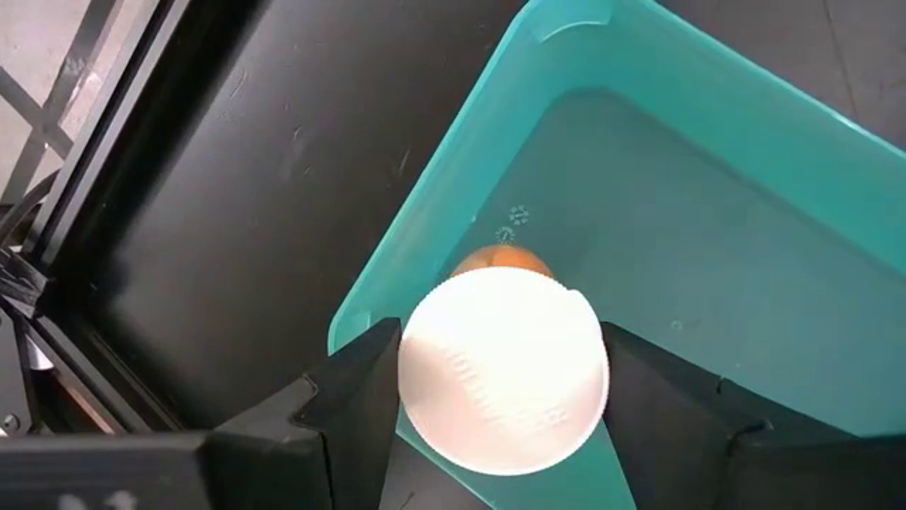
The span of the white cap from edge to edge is 0.04 m.
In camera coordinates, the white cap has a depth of 0.09 m.
